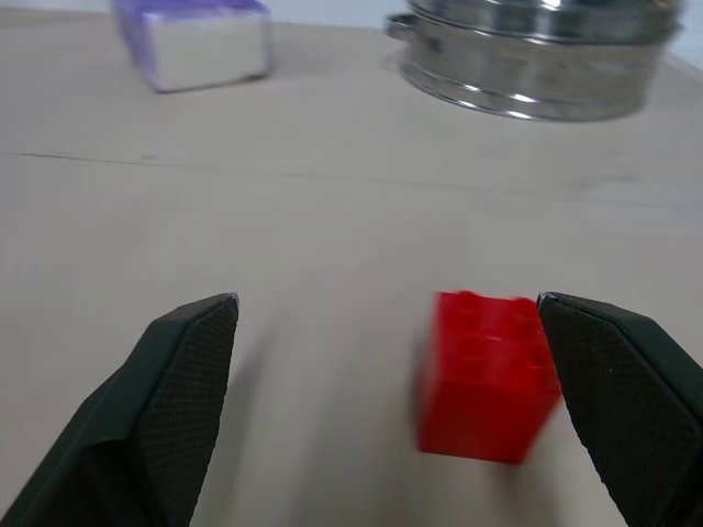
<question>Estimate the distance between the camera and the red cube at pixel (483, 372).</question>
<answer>about 10.0 cm</answer>
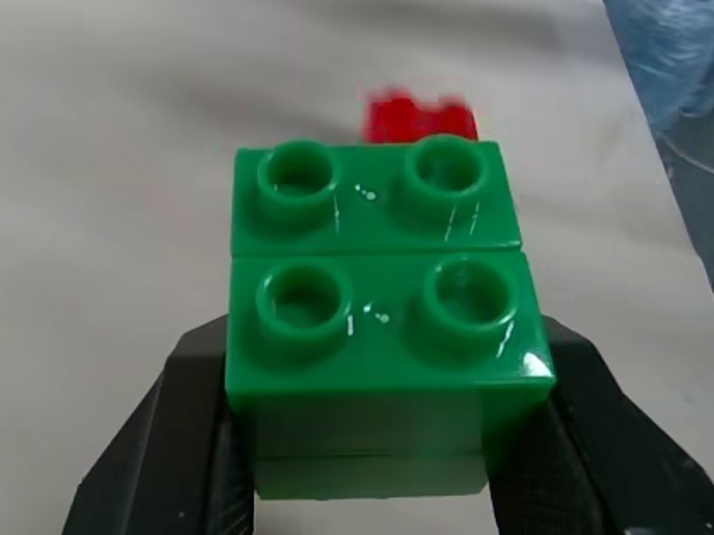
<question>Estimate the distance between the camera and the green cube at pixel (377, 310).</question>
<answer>about 7.3 cm</answer>
